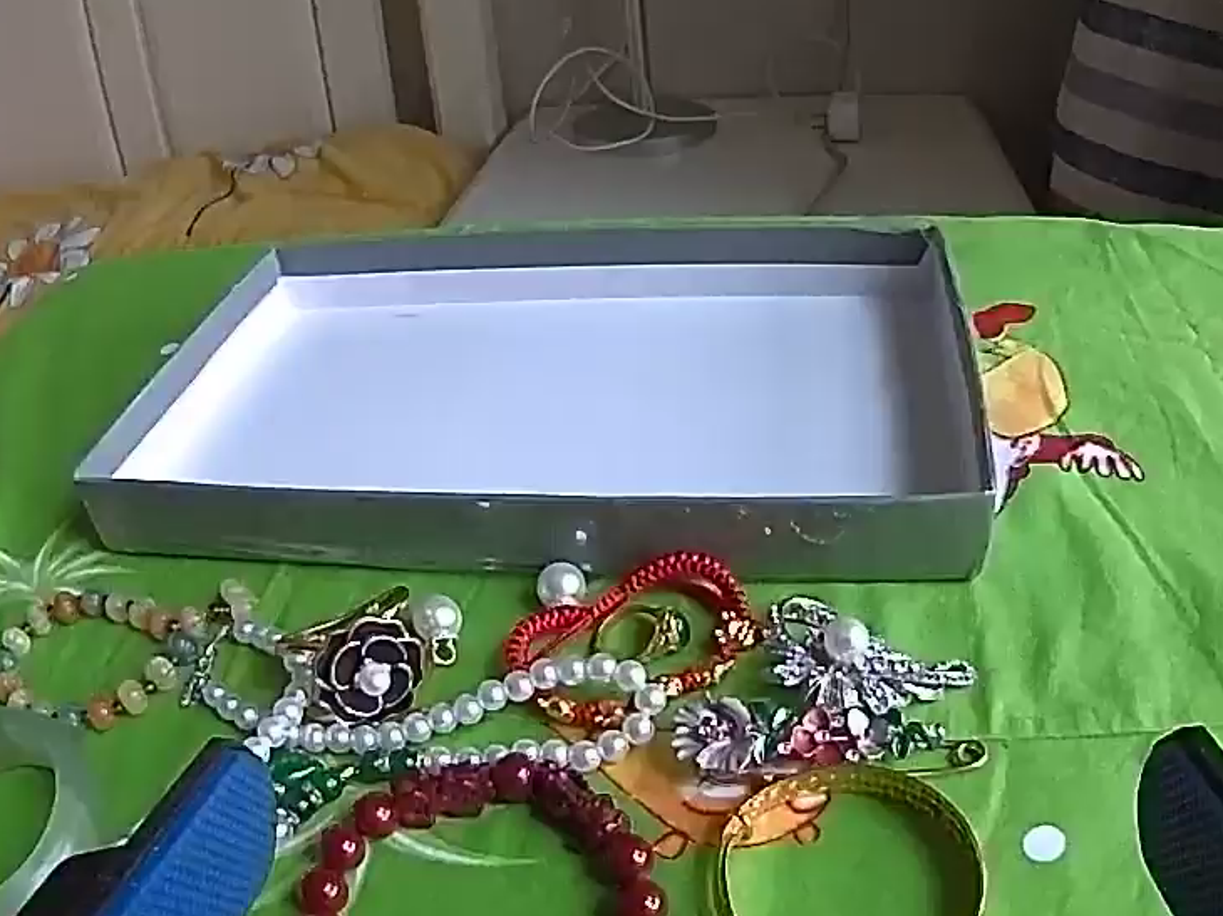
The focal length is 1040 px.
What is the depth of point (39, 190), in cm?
117.0
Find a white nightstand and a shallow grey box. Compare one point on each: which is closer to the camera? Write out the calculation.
White nightstand: pixel (922, 158), depth ≈ 94.8 cm
Shallow grey box: pixel (754, 392), depth ≈ 36.9 cm
Comparison: 36.9 < 94.8
Closer: shallow grey box
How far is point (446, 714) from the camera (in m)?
0.253
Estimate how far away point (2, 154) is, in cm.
114.1
